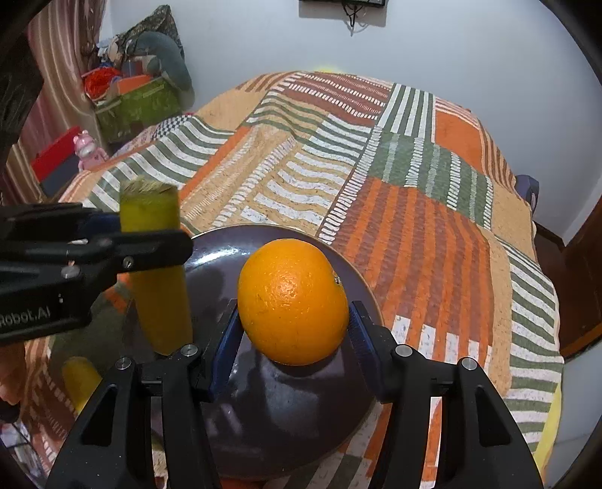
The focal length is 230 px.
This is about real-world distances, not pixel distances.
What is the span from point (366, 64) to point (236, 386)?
1.25m

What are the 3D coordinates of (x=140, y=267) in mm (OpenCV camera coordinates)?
(-65, 8, 83)

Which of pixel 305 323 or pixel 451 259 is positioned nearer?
pixel 305 323

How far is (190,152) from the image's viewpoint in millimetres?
299

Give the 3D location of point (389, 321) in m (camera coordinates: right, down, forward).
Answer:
(0.070, 0.053, 0.155)

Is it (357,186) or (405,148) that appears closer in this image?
(357,186)

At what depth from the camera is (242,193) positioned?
230 mm

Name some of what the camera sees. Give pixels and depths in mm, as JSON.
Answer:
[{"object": "orange", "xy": [293, 301], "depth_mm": 89}, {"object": "striped patchwork cover", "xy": [376, 180], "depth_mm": 272}, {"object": "plate", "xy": [301, 413], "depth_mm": 118}]

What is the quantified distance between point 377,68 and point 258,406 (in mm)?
1263

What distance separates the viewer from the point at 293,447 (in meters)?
0.10

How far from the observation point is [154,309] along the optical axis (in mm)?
111

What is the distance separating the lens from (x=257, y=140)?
289 mm

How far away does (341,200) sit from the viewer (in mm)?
238

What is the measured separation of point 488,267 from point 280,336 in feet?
0.75

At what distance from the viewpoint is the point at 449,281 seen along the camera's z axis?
172mm

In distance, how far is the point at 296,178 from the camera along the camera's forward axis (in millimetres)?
258

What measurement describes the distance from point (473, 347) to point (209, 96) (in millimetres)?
1626

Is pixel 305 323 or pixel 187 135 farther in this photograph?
pixel 187 135
